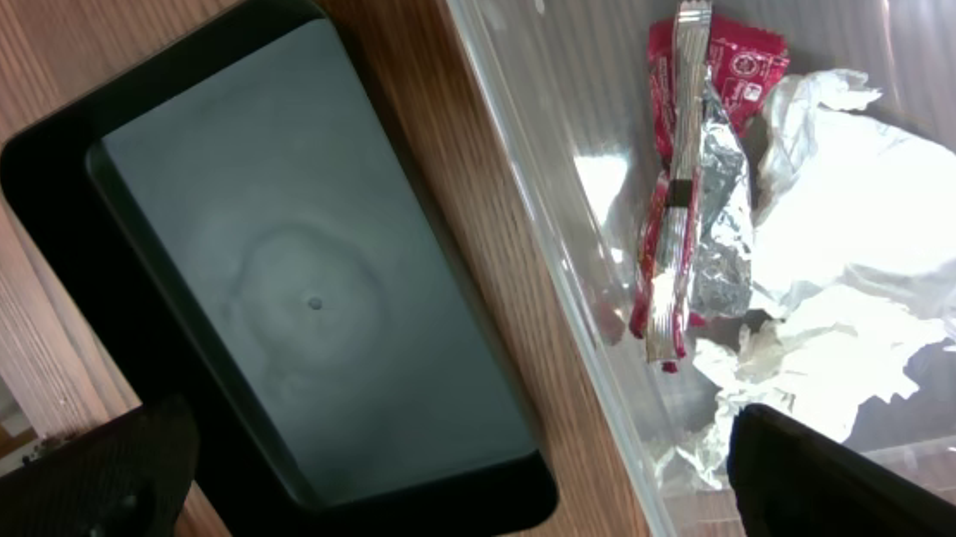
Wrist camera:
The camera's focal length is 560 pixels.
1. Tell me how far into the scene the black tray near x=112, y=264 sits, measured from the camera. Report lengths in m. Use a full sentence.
The depth at the black tray near x=112, y=264 is 0.295 m.
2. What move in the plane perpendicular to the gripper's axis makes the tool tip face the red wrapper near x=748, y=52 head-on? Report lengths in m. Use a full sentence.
The lateral and vertical move bringing the gripper in line with the red wrapper near x=748, y=52 is 0.099 m to the right and 0.042 m up.
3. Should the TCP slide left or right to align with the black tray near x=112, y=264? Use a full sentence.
Measured against the claw, the black tray near x=112, y=264 lies left.
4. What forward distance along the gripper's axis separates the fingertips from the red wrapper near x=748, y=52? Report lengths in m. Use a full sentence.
Along the tool axis, the red wrapper near x=748, y=52 sits beyond the tool tip by 0.131 m.
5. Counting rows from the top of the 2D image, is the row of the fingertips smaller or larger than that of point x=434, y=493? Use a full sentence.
The row number is smaller for the fingertips.
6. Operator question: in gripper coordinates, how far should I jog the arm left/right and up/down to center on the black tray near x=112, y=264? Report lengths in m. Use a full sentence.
The alignment correction needed for the black tray near x=112, y=264 in gripper coordinates is 0.186 m to the left and 0.074 m down.
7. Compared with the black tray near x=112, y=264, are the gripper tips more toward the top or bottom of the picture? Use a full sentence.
The gripper tips are closer to the bottom edge than the black tray near x=112, y=264.
